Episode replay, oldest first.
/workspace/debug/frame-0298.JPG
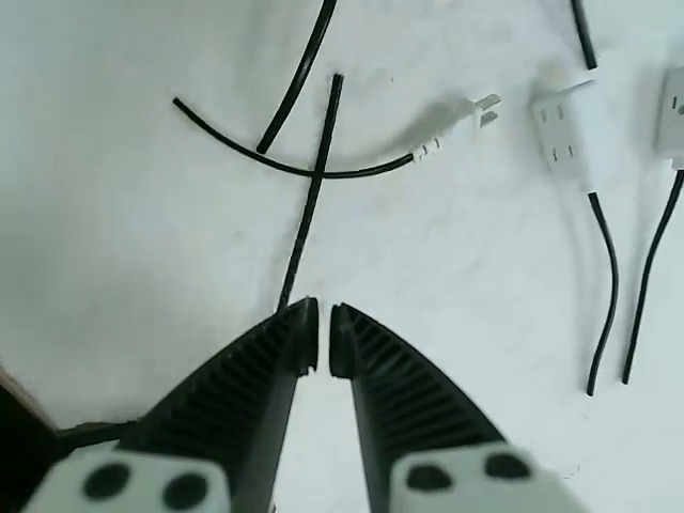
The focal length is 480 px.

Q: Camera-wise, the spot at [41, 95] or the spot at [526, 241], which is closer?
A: The spot at [41, 95].
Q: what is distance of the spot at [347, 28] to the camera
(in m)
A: 0.236 metres.
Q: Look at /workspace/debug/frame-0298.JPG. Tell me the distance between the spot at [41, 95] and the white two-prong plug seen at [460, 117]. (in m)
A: 0.199 metres.
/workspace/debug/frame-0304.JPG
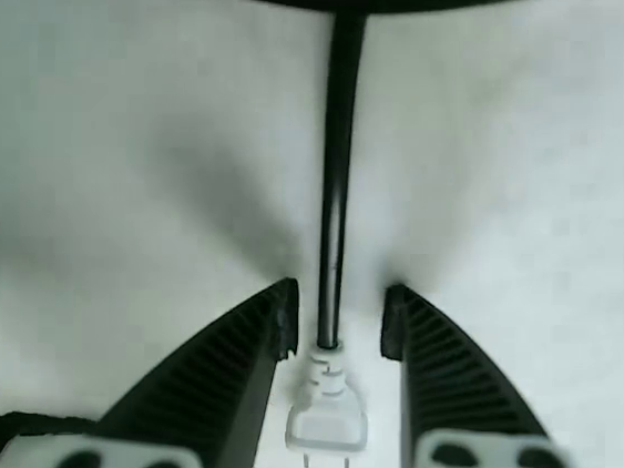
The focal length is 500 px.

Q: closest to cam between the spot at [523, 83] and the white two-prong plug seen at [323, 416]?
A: The spot at [523, 83].
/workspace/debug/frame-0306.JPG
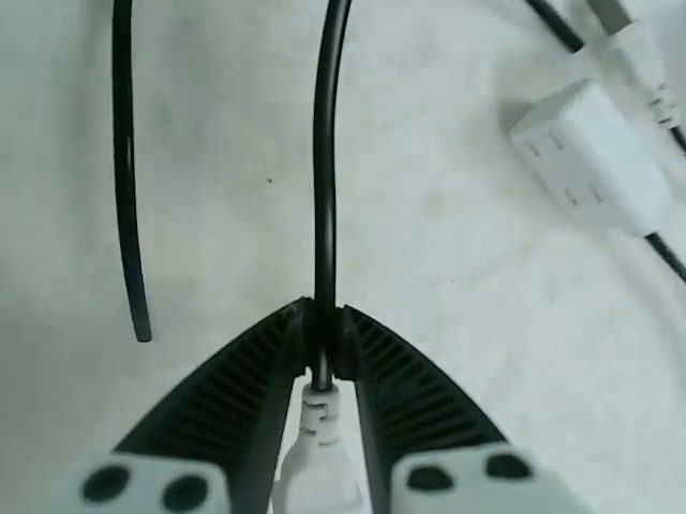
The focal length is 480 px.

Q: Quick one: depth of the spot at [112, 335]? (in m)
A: 0.174 metres.
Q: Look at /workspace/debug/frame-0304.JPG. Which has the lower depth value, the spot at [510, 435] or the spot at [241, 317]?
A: The spot at [510, 435].
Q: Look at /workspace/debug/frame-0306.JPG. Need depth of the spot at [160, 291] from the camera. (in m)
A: 0.175 metres.
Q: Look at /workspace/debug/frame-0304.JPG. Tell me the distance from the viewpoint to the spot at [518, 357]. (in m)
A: 0.122 metres.
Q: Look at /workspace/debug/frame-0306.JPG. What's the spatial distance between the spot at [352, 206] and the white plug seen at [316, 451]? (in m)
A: 0.086 metres.
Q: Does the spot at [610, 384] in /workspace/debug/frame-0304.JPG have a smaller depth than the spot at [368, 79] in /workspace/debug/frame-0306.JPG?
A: Yep.
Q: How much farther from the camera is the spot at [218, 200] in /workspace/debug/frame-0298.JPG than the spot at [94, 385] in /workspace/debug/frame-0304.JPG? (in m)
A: 0.082 metres.
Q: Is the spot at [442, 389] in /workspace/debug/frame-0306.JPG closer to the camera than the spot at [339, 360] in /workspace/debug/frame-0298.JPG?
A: Yep.
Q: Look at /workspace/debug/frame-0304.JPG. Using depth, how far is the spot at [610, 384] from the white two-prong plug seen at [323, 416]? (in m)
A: 0.073 metres.
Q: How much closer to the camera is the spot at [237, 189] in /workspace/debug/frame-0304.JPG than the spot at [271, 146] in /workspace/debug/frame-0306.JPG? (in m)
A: 0.069 metres.
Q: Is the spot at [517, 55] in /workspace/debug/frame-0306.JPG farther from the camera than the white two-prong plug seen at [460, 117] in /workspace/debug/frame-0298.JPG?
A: Nope.
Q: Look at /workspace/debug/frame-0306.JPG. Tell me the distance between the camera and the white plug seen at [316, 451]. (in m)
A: 0.129 metres.
